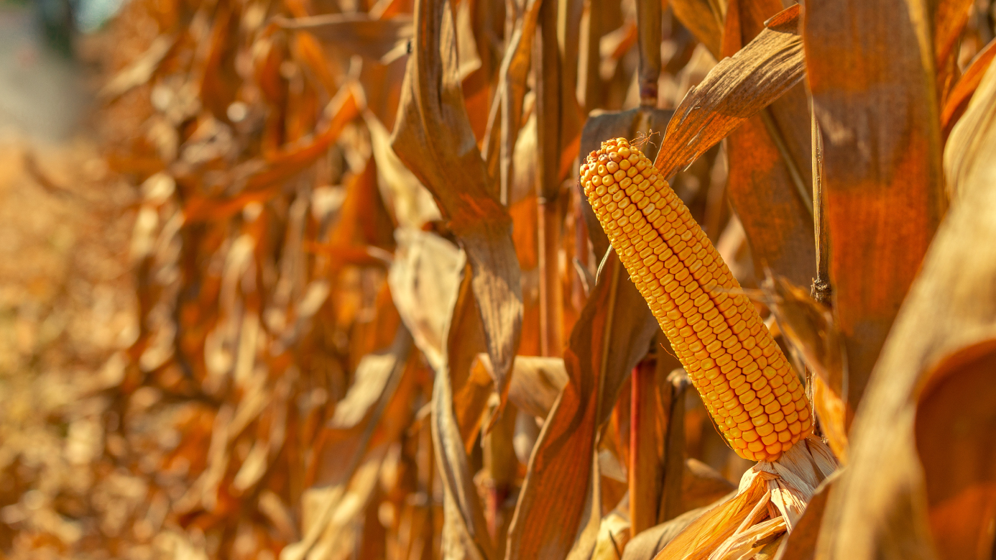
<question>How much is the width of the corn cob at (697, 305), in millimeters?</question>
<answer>I'd estimate 41 mm.</answer>
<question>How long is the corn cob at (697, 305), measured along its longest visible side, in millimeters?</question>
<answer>Estimated 163 mm.</answer>
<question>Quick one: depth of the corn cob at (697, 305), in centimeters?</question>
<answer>56.1 cm or so.</answer>
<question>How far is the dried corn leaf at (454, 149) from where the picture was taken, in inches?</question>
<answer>Roughly 28.9 in.</answer>
